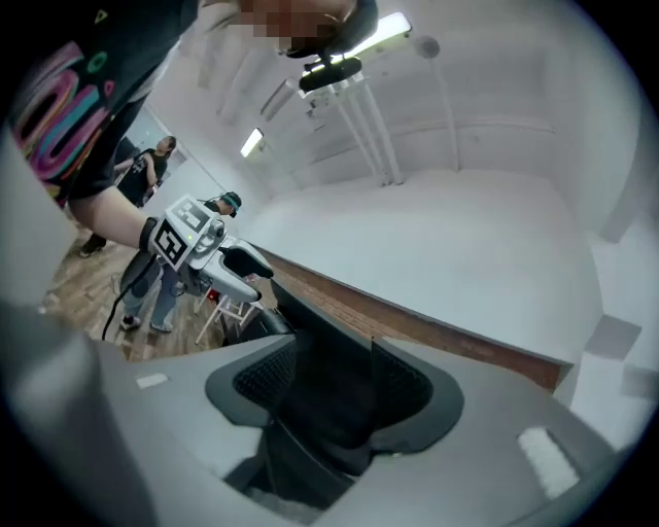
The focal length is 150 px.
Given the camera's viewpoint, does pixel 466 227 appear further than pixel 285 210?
No

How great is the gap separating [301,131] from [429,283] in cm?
228.6

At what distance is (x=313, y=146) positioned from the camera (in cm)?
211.6

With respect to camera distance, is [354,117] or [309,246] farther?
[309,246]

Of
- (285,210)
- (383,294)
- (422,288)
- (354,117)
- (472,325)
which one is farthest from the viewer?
(285,210)

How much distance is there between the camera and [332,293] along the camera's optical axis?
55.51 inches

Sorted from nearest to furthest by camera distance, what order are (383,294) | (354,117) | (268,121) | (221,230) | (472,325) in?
(221,230)
(472,325)
(383,294)
(354,117)
(268,121)

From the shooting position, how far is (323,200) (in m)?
2.374

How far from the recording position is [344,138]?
5.767 feet

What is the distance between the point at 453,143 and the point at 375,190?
1012mm

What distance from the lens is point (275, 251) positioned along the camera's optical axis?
7.434ft

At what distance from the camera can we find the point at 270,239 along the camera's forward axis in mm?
2637

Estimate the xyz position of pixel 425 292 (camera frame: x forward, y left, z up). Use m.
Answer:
(0.893, -0.598, -0.196)

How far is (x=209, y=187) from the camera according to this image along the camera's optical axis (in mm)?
3123

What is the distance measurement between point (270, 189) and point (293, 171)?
5.076ft

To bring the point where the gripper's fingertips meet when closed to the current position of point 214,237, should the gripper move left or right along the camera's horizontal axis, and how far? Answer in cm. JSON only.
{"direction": "left", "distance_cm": 18.4}

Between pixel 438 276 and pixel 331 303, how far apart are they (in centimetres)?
87.8

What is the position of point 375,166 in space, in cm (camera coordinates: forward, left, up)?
(157.5, -49.6, 109.2)

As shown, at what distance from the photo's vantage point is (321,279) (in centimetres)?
158.0

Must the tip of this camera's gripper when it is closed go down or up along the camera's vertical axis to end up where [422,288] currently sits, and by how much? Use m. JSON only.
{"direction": "down", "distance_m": 0.120}

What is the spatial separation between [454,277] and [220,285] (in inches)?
44.61

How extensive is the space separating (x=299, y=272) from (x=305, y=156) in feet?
6.715

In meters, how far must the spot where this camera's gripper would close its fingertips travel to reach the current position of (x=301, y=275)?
1.717

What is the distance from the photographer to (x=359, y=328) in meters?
1.091

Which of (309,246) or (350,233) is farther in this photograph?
(309,246)

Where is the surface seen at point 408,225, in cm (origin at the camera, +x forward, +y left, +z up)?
(124.6, -66.0, 31.2)

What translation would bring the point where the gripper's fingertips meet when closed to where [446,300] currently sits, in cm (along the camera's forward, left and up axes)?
(69.0, -69.3, -17.5)
